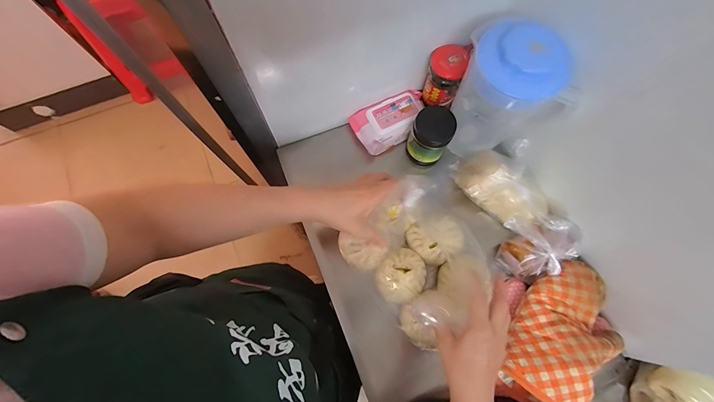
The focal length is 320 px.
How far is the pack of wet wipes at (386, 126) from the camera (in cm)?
60.7
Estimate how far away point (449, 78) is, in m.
0.532
